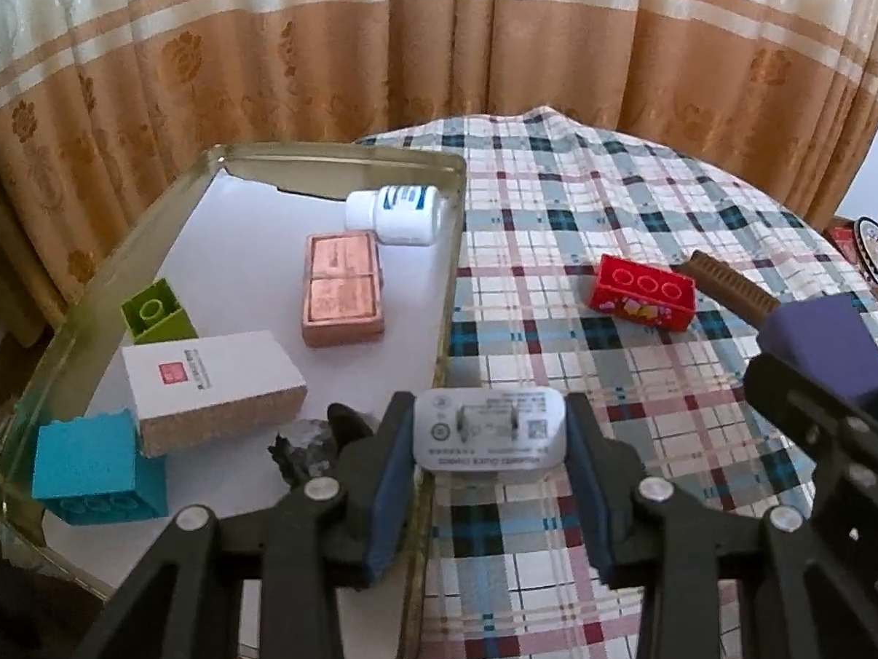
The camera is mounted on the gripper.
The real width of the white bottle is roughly 1.4 inches.
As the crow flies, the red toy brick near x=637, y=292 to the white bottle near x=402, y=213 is 5.8 inches.
